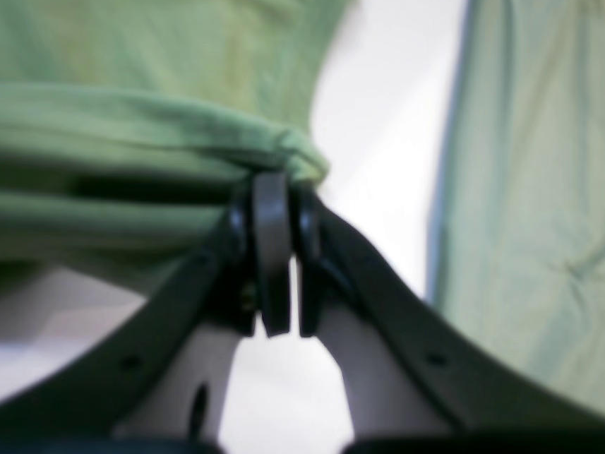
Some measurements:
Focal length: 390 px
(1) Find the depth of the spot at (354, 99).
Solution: approximately 264 mm
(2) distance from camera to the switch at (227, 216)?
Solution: This photo doesn't show any switch.
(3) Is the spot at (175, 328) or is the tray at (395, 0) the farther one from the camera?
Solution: I don't see the tray anywhere in the frame.
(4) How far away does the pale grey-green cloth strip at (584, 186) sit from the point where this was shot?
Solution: approximately 333 mm
